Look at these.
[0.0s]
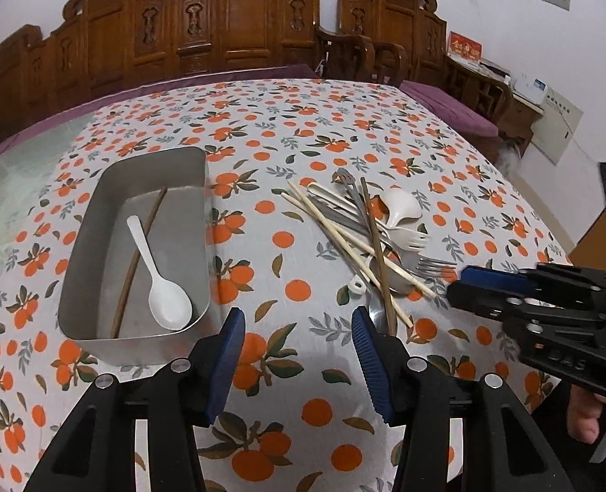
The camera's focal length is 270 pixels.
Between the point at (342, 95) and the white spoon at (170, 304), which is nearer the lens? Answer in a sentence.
That would be the white spoon at (170, 304).
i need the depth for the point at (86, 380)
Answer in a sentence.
The point at (86, 380) sits about 14.4 centimetres away.
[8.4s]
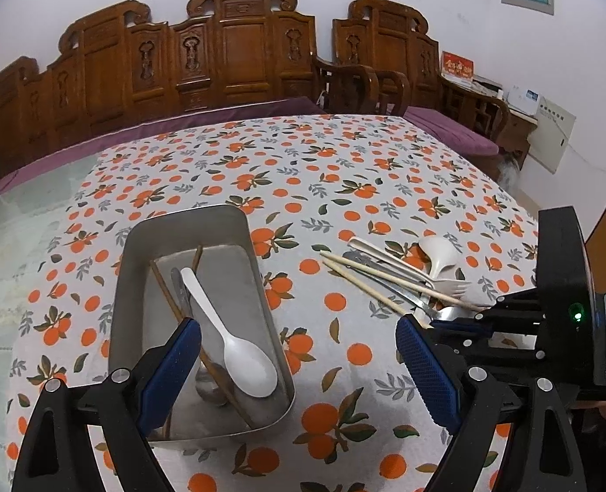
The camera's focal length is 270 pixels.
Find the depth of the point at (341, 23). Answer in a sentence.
The camera is 102.0 centimetres from the point at (341, 23).
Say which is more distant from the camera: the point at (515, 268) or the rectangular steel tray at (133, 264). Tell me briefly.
The point at (515, 268), I'd say.
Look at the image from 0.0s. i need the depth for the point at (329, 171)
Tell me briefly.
Around 33.8 centimetres.
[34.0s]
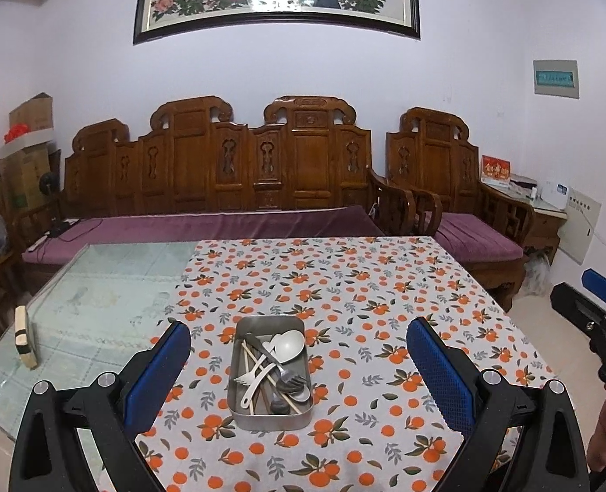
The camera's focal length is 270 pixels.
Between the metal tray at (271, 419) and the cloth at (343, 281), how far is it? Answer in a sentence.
I get 43.4 centimetres.
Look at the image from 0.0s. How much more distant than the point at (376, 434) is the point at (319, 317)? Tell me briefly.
5.8 centimetres farther.
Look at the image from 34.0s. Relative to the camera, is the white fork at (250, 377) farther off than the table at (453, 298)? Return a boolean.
false
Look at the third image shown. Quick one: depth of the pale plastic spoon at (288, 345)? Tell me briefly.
About 45.7 centimetres from the camera.
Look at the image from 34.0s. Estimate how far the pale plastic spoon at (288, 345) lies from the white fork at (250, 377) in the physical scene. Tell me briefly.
Straight line: 9.2 centimetres.
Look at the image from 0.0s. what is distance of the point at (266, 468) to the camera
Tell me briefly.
Estimated at 13.1 centimetres.
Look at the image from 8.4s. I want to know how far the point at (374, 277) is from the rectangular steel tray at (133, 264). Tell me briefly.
About 24.4 centimetres.
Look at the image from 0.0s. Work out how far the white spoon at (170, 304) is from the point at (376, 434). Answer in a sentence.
I'd say 18.5 centimetres.
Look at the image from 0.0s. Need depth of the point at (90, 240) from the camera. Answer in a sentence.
The depth is 19.0 centimetres.
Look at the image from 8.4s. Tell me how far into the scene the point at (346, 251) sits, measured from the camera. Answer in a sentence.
It's roughly 29.7 centimetres from the lens.
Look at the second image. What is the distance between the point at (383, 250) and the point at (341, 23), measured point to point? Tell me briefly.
approx 135.5 centimetres
